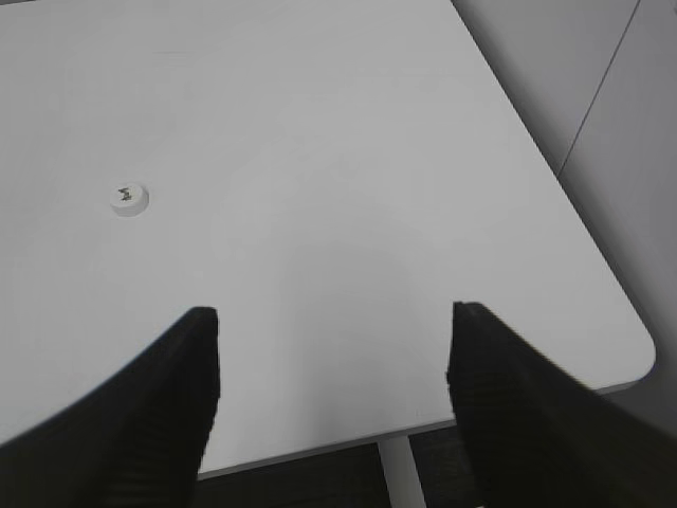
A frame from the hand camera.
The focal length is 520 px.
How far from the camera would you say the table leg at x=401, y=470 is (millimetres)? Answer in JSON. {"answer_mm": 909}
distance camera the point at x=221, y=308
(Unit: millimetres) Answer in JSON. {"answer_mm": 380}
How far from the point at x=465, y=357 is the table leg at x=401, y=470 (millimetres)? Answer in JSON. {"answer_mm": 892}
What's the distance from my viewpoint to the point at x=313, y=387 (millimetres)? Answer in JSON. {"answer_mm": 344}
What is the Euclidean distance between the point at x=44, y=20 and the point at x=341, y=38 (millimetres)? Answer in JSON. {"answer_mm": 349}
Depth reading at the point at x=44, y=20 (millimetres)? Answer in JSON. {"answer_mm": 613}
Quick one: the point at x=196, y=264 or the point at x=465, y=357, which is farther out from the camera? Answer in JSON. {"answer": "point at x=196, y=264"}
